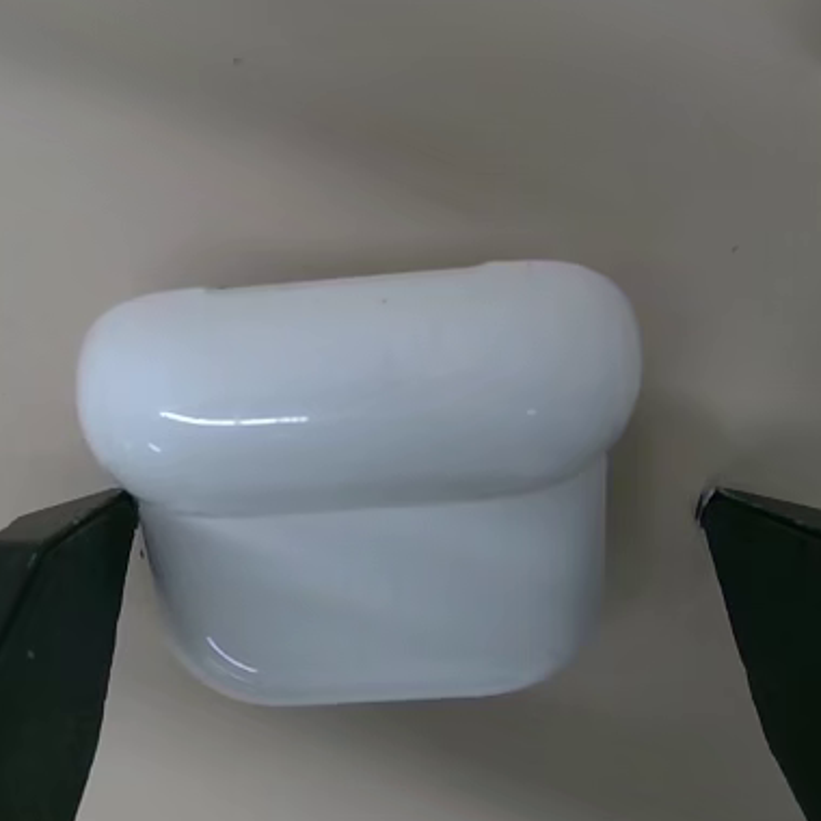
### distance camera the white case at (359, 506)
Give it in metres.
0.083 m

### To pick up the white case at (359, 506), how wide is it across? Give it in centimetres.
4.7 cm

